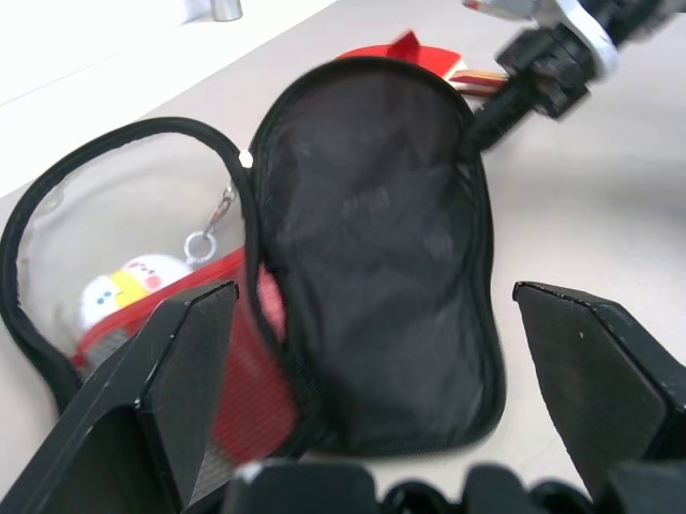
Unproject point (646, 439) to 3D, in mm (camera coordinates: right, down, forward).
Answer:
(45, 27, 62)

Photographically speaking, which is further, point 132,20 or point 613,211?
point 132,20

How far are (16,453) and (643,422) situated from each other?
0.279m

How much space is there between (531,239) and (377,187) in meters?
0.116

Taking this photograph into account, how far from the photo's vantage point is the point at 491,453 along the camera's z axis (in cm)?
20.7

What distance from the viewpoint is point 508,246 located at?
29.8cm

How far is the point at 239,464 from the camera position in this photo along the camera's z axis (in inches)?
8.21

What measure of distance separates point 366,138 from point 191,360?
257 millimetres

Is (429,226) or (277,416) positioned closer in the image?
(277,416)

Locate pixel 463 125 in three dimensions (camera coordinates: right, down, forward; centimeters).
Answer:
(9.0, -10.0, 31.5)

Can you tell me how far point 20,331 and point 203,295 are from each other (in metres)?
0.254

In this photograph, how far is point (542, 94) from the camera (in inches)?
10.98

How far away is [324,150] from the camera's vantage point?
0.978 ft

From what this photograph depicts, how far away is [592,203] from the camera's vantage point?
0.326 m

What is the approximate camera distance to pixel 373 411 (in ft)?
0.733

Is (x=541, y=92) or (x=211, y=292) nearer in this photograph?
(x=211, y=292)

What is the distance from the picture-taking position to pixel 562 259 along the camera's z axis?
28.8cm

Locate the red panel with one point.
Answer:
[230,363]
